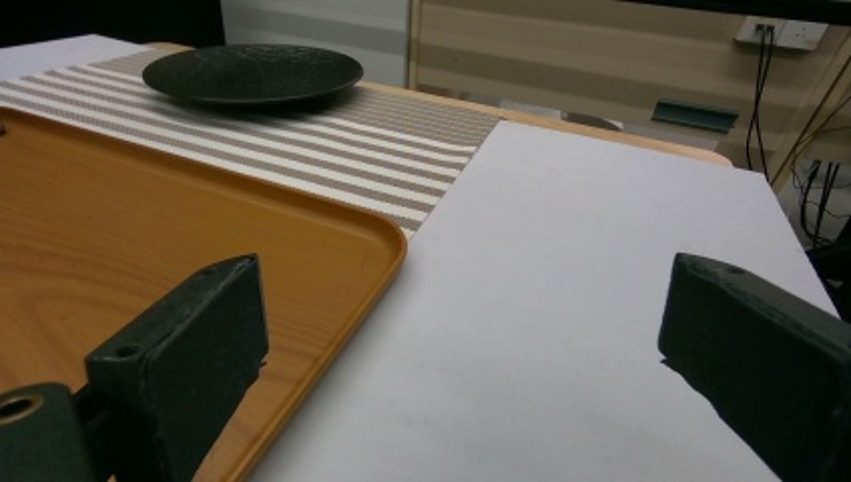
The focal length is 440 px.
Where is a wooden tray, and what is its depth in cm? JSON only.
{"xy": [123, 215], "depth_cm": 24.8}
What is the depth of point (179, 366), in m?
0.06
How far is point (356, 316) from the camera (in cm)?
18.6
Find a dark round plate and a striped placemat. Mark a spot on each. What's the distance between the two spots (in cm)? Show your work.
Dark round plate: at (231, 75), depth ≈ 45.6 cm
Striped placemat: at (376, 151), depth ≈ 34.9 cm
Offset in the image plane ≈ 19.3 cm
Depth offset = 45.6 - 34.9 = 10.7 cm
Distance = √(offset in the image plane² + depth offset²) = √(19.3² + 10.7²) = 22.1 cm
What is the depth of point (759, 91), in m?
1.15
